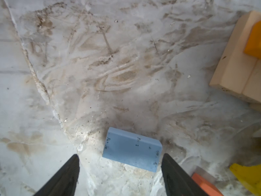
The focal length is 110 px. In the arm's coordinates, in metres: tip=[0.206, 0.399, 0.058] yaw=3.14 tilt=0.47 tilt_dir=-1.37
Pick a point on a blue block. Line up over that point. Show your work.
Blue block: pixel (131, 149)
Spot straight below the gripper: (121, 147)
Gap right in the picture: about 0.011 m
Gap up in the picture: about -0.001 m
Picture right, in the arm's axes = (cos(yaw), sin(yaw)) = (cos(3.14), sin(3.14)) = (-1.000, 0.002)
Picture up, in the arm's axes = (-sin(yaw), cos(yaw)) = (-0.002, -1.000)
Move = gap right * picture right + gap up * picture up = 0.011 * (-1.000, 0.002) + (-0.001) * (-0.002, -1.000) = (-0.011, 0.001) m
New position = tip + move = (0.206, 0.399) + (-0.011, 0.001) = (0.195, 0.400) m
Length of the move = sqrt((-0.011)^2 + 0.001^2) = 0.011 m
Lined up to begin with (within 0.02 m)? 0.011 < 0.02, so yes
